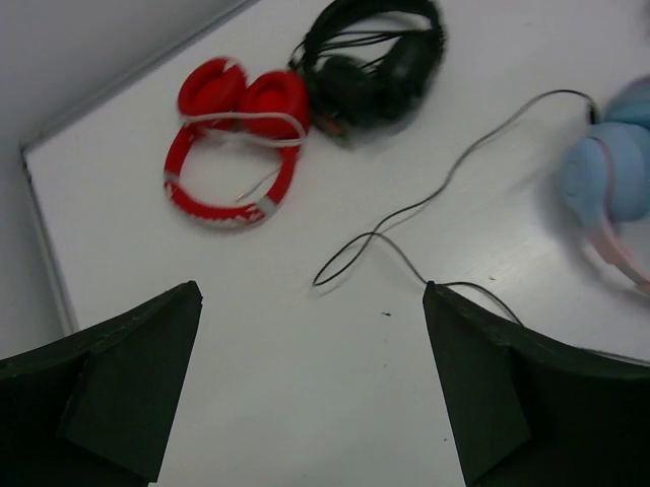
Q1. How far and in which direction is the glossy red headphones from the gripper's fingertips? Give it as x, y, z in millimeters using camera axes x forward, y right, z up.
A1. (299, -121, 183)

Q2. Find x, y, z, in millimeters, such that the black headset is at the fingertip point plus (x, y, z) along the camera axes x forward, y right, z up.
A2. (252, 34, 173)

